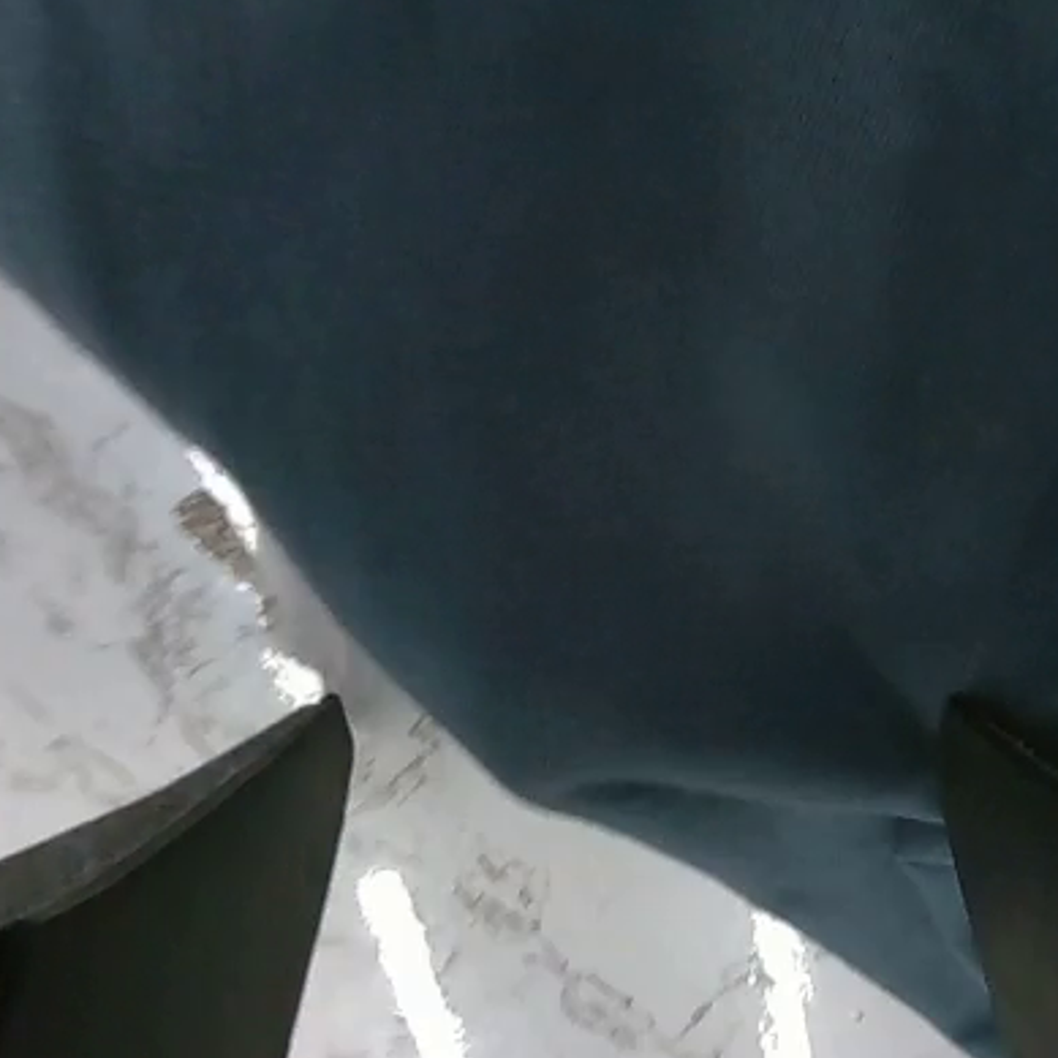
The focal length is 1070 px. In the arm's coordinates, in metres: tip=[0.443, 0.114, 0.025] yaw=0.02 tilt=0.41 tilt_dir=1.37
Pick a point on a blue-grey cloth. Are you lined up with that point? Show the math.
Blue-grey cloth: pixel (746, 349)
Where the gripper would land: (639, 733)
Gap right in the picture ≈ 0.012 m
Gap up in the picture ≈ 0.054 m
Picture right, in the arm's axes = (cos(yaw), sin(yaw)) = (cos(0.02), sin(0.02)) = (1.000, 0.020)
Picture up, in the arm's axes = (-sin(yaw), cos(yaw)) = (-0.020, 1.000)
Move = gap right × picture right + gap up × picture up = 0.012 × (1.000, 0.020) + 0.054 × (-0.020, 1.000) = (0.011, 0.054) m
New position = tip + move = (0.443, 0.114) + (0.011, 0.054) = (0.454, 0.168) m
Distance to move = √(0.011² + 0.054²) = 0.055 m
Lined up (within 0.02 m)? 0.055 ≥ 0.02, so no
